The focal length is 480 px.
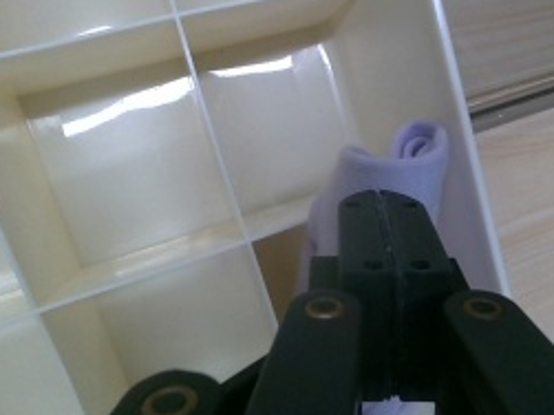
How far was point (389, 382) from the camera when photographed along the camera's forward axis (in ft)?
0.268

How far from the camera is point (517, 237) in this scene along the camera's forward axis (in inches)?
8.07

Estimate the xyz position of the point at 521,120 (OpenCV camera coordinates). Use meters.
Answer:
(0.108, -0.038, 0.199)

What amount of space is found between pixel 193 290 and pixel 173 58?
0.084m

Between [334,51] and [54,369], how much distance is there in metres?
0.153

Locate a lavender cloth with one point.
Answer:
(416,162)

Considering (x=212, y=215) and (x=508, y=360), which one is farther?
(x=212, y=215)

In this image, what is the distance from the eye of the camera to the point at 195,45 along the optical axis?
163 millimetres

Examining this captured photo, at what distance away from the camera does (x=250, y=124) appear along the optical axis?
18.0 cm

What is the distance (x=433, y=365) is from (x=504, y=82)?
15.8cm

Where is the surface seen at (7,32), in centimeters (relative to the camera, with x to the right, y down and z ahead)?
(-8.7, -5.7, 16.6)

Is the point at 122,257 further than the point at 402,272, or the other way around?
the point at 122,257

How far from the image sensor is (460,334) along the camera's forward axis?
64mm

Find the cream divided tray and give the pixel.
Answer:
[195,78]

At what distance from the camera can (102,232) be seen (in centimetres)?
17.6

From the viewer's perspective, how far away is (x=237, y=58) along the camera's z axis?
0.176m

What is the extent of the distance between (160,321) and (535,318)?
0.165 m

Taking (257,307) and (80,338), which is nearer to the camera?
(80,338)

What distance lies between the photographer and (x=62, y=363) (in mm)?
132
